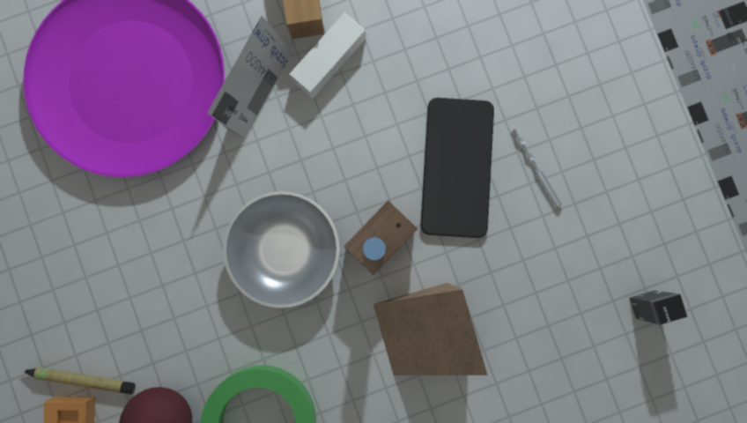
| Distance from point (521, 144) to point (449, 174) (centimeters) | 8.0 |
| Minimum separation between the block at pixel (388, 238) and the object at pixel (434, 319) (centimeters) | 3.0 |
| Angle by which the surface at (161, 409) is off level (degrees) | 43 |
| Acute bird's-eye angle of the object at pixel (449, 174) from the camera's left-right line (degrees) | 86 |
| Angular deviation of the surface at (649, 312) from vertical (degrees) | 0 |
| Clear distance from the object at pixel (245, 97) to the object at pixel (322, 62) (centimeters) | 1.4 |
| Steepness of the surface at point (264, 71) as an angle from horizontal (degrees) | 75 |
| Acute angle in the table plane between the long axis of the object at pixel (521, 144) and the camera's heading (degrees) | 30 |
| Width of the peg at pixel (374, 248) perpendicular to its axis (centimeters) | 2.0 |
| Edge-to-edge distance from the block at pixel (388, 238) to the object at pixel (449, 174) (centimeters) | 0.7 |
